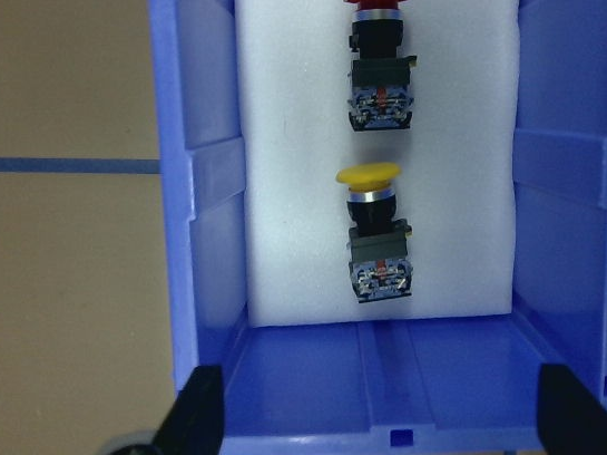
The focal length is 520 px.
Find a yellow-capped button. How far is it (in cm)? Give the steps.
Position in the image: (370, 176)
Opposite edges: (340, 181), (400, 173)
Apparent span = sqrt((400 - 340)^2 + (181 - 173)^2) = 61 px
Actual span ≈ 3.2 cm
Depth = focal length * actual span / apparent span = 520 * 3.2 / 61 = 27.3 cm
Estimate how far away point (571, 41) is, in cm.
23.0
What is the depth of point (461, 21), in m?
0.29
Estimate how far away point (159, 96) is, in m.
0.21
